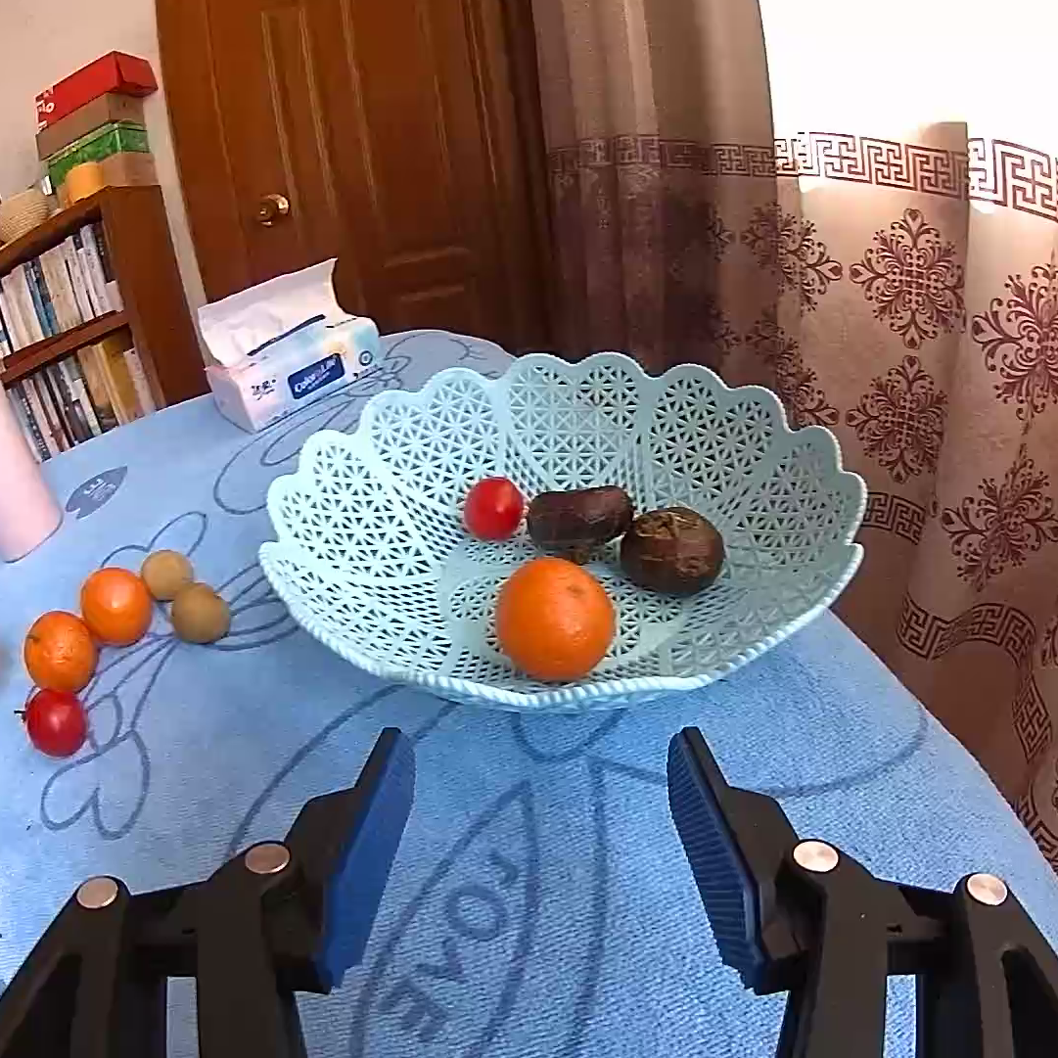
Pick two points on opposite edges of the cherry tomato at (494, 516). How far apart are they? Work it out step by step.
True span ≈ 2.7 cm
Edge pixels: (494, 477), (494, 539)
Apparent span = 539 − 477 = 62 px
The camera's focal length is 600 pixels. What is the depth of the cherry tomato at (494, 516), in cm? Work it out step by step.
Depth = focal length × true span ÷ apparent span = 600 × 2.7 ÷ 62 = 26.1 cm
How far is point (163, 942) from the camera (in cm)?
6.0
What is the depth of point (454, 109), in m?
0.94
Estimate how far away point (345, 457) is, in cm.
24.8
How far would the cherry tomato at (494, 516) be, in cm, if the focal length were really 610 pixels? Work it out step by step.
Depth = focal length × true span ÷ apparent span = 610 × 2.7 ÷ 62 = 26.6 cm
